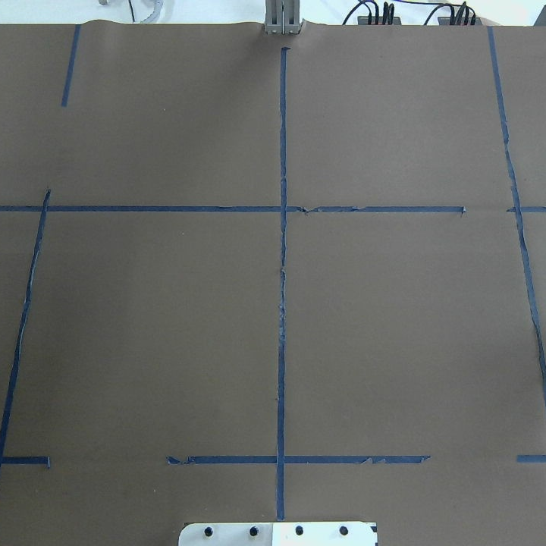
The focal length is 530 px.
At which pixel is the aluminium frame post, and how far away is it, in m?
(281, 17), 0.992 m
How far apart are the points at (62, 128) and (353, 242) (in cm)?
55.7
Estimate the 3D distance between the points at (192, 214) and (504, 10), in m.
0.843
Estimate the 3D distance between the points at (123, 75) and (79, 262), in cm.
37.8
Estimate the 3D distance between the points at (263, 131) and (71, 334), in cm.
47.0
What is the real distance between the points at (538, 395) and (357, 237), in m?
0.366
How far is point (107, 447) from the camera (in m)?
0.760
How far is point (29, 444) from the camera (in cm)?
76.0
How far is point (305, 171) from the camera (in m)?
0.926
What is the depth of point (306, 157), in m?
0.935
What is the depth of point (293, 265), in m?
0.863
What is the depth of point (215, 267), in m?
0.859
